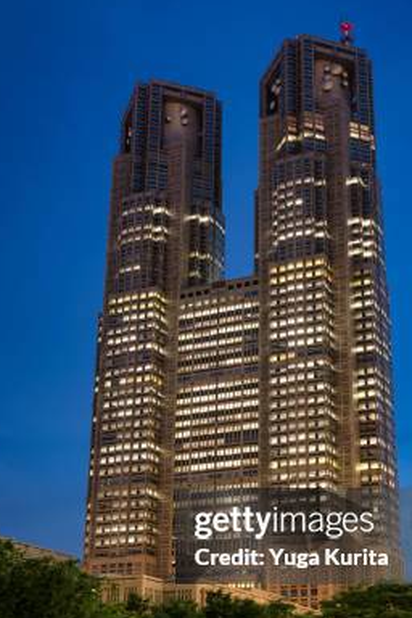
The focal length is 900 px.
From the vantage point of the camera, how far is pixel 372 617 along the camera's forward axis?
4684 cm

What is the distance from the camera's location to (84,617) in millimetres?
23008

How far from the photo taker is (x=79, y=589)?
23991 millimetres

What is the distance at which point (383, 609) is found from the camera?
157 feet

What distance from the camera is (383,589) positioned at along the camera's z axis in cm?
4979

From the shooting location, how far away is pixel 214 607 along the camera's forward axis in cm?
3444

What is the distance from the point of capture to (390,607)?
1901 inches

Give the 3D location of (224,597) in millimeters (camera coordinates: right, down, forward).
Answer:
(736, 11663, 35461)

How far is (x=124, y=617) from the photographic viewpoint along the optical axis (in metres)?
28.3

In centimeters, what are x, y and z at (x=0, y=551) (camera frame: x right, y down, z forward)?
(-551, 652, 2397)

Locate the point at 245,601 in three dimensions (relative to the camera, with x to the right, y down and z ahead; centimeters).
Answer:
(159, 1187, 3565)

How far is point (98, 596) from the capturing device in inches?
994
